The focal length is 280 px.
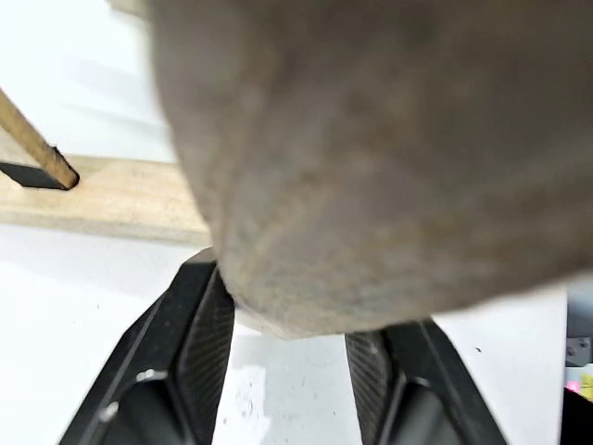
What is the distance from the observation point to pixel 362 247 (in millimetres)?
46

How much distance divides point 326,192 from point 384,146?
1.1cm

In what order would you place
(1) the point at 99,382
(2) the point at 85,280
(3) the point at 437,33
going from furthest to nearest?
(2) the point at 85,280, (1) the point at 99,382, (3) the point at 437,33

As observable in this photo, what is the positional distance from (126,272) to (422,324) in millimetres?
143

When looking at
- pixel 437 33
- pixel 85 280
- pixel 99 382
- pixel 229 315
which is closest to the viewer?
pixel 437 33

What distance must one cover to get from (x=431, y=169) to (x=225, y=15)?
3.2 cm

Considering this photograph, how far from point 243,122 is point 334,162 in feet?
0.051

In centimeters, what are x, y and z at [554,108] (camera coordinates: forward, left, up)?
(3.3, -3.0, 1.5)

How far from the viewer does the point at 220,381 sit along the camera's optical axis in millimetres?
73

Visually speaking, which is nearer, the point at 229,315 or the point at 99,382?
the point at 99,382

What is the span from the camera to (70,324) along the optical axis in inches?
5.41

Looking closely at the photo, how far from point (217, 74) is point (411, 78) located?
0.027m

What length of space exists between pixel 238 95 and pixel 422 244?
3.4 centimetres

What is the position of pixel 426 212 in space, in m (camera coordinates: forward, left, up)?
(0.037, -0.017, 0.003)

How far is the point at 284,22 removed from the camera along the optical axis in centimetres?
3.3

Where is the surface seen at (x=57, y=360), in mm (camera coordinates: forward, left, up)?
(132, 114, -58)

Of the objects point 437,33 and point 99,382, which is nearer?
point 437,33

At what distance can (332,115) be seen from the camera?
0.037 meters

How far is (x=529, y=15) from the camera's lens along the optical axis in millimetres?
31

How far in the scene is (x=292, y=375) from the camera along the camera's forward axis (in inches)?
5.46

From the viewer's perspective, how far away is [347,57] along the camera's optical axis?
3.3 centimetres

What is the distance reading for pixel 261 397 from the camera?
0.439ft
